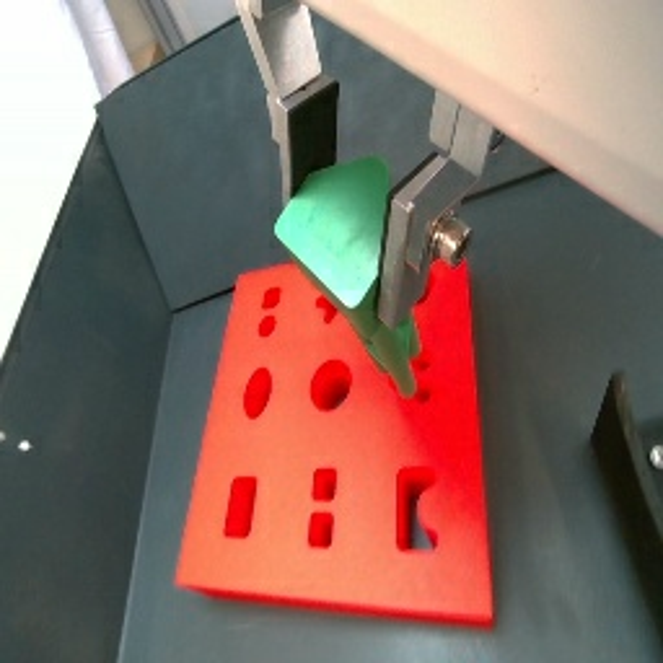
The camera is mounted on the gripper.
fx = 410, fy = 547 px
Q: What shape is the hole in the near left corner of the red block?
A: a rounded rectangle
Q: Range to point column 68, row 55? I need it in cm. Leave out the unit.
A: 50.0
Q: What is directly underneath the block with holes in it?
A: a dark grey surface
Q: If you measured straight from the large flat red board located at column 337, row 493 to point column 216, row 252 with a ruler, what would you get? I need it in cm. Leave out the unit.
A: 29.1
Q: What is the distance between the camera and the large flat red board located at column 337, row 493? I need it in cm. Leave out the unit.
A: 29.6
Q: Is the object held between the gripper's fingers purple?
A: No, the object between the gripper's fingers is green.
